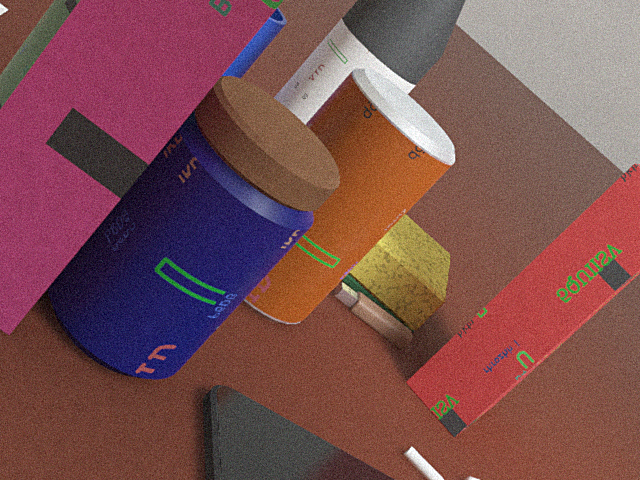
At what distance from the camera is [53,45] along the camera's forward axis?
0.942ft

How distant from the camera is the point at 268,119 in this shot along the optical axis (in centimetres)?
33.8

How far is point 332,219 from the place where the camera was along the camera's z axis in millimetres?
448

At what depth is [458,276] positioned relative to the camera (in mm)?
783

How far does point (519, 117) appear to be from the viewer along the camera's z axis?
2.06 m

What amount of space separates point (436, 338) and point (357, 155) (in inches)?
9.02

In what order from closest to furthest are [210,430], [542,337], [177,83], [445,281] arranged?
[177,83]
[210,430]
[542,337]
[445,281]

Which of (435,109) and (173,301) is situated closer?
(173,301)

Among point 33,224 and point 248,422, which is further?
point 248,422

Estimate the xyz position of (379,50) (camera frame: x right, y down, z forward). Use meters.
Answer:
(0.034, -0.109, 0.550)

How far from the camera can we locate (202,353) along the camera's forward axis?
0.41 m

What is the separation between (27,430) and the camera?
0.30 metres

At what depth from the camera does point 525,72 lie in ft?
9.39

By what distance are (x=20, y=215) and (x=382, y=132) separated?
179 millimetres

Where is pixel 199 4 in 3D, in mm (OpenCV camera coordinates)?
(-36, -69, 282)

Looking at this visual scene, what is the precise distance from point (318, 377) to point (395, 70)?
19.2 centimetres

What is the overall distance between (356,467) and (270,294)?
3.84 inches

